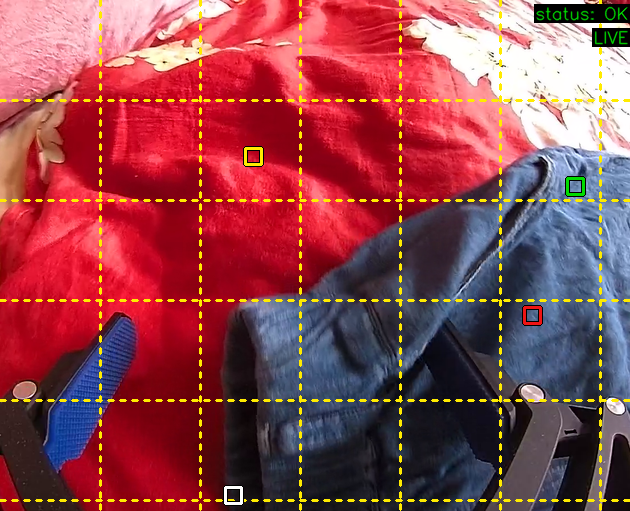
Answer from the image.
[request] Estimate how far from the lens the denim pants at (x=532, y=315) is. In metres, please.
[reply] 0.11
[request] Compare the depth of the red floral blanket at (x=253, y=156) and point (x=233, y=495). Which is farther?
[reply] red floral blanket at (x=253, y=156)
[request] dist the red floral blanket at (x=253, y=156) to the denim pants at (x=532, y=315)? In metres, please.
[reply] 0.14
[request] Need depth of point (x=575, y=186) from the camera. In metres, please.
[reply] 0.14
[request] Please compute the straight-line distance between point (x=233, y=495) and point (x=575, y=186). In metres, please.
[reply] 0.19
